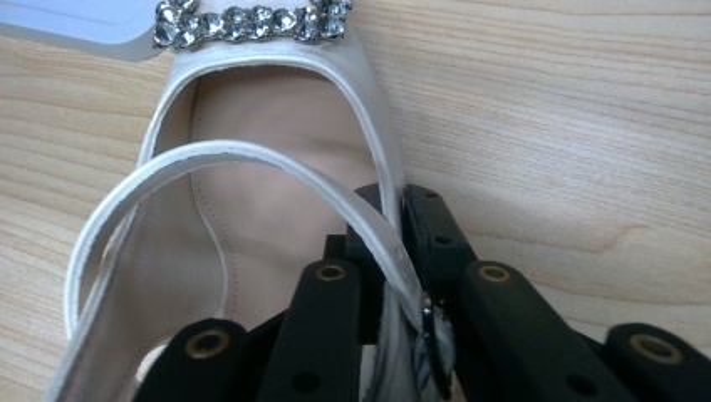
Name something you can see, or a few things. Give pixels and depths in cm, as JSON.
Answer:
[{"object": "sandal", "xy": [277, 193], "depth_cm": 12.1}]

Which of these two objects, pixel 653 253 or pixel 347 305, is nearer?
pixel 347 305

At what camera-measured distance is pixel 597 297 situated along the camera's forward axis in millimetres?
120

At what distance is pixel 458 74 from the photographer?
0.140 meters

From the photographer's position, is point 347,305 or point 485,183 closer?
point 347,305

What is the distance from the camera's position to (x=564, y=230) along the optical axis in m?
0.125

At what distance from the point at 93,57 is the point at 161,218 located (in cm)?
10.8

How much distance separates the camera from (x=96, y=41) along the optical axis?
0.151 metres

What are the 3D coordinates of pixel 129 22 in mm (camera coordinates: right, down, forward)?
(-93, -74, 150)

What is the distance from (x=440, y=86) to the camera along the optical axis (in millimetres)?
140

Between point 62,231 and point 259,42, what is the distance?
11.9 cm

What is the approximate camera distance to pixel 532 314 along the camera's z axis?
60 millimetres

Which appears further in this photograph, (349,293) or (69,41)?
(69,41)

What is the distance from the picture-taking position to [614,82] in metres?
0.132

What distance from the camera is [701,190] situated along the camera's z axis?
4.79 inches

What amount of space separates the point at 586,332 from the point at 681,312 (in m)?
0.030

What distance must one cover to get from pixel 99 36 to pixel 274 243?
120 mm

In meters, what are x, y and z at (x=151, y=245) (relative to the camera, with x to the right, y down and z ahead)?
(-0.058, 0.013, 0.103)
